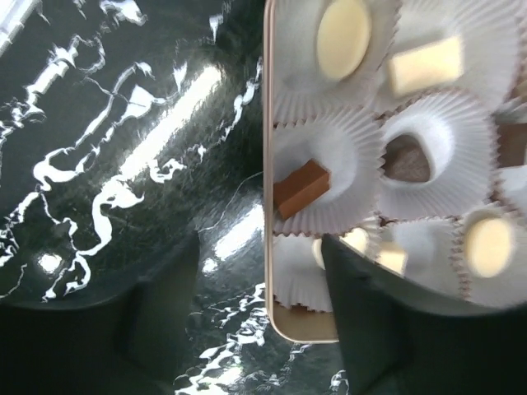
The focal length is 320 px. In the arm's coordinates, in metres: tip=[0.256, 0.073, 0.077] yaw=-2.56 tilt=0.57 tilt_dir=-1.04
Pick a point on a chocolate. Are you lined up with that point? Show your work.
Chocolate: pixel (306, 184)
Where the gripper would land: (258, 201)
Gap right in the image ≈ 0.027 m
Gap up in the image ≈ 0.018 m
Image right, in the arm's axes = (cos(yaw), sin(yaw)) = (cos(-2.56), sin(-2.56)) = (-0.836, -0.549)
Image up, in the arm's axes = (-sin(yaw), cos(yaw)) = (0.549, -0.836)
Move = gap right · image right + gap up · image up = 0.027 · (-0.836, -0.549) + 0.018 · (0.549, -0.836) = (-0.013, -0.030) m
New position = tip + move = (0.256, 0.073) + (-0.013, -0.030) = (0.243, 0.043) m
Distance to move = √((-0.013)² + (-0.030)²) = 0.033 m
Lined up (within 0.02 m)? 0.033 ≥ 0.02, so no
